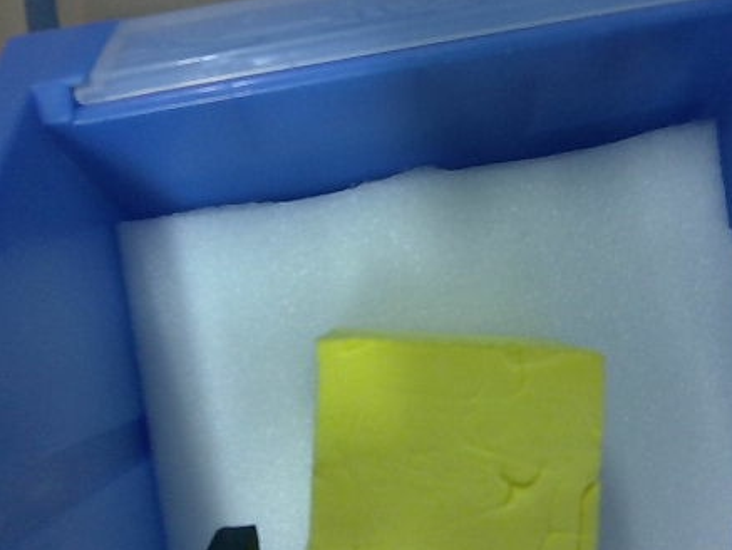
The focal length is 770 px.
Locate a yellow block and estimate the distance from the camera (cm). x=456, y=497, 15.3 centimetres
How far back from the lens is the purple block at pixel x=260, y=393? No purple block visible.
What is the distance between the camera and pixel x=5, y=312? Approx. 15.8 centimetres.
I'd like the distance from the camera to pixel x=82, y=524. Approx. 17.4 centimetres.
